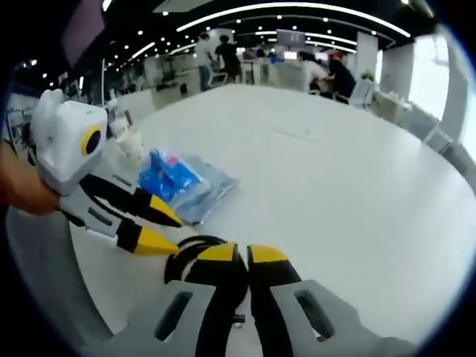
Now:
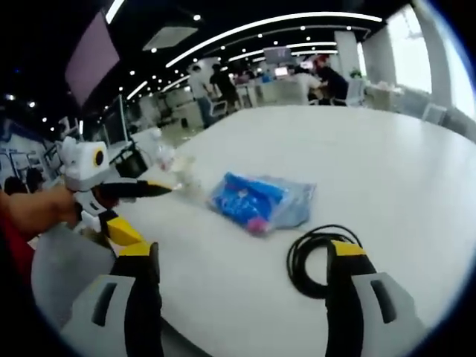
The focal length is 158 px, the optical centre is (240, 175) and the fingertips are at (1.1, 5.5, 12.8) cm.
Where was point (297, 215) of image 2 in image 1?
[198, 211]
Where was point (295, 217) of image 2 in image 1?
[195, 213]
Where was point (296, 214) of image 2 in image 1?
[198, 210]
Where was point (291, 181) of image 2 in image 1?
[219, 171]
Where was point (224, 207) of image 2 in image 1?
[143, 185]
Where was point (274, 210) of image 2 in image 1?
[174, 201]
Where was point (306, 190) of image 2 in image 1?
[224, 184]
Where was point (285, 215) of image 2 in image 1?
[185, 208]
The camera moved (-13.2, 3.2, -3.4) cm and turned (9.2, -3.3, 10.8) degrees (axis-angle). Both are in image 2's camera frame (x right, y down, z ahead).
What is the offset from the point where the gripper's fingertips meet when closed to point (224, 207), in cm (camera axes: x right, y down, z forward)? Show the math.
In image 1: (143, 185)
Lens distortion: too large to triangulate
Depth ≈ 29.9 cm
Right of the camera ≈ -3.1 cm
Down from the camera ≈ 6.2 cm
From the fingertips = (right, down, depth) - fingertips = (-3.1, 6.2, 29.9) - (1.1, 5.5, 12.8) = (-4.2, 0.7, 17.1) cm
Between the fingers? no
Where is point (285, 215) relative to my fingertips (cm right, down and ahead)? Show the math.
In image 1: (185, 208)
Lens distortion: small
With the camera's turn undone = (185, 208) rotated by (-9.2, 3.3, -10.8) degrees = (202, 244)
Disparity in x = 202 - 285 = -83 px
Pixels from centre = 202 - 240 = -38 px
Depth = (focal length × move right - pixels from centre × move ahead) / disparity = (158 × (-13.2) - (-38) × (-3.4)) / (-83) = (-2085.6 - 129.2) / (-83) = -2214.8 / (-83) = 26.7 cm
Right of the camera ≈ 8.0 cm
Down from the camera ≈ 7.0 cm
From the fingertips = (right, down, depth) - fingertips = (8.0, 7.0, 26.7) - (1.1, 5.5, 12.8) = (6.9, 1.5, 13.9) cm
Between the fingers? no
